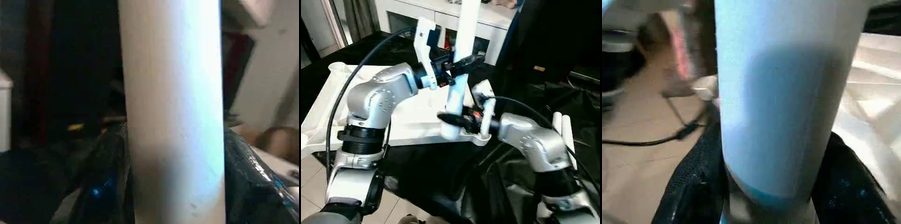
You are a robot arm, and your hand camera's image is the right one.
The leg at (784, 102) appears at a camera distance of 5.4 cm.
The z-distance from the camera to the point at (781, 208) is 7.5 cm.
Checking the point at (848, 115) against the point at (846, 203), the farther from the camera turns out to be the point at (848, 115).
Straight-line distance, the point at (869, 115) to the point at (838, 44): 26.6 cm.
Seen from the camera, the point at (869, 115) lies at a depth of 26.8 cm.
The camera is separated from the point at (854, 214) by 6.1 cm.
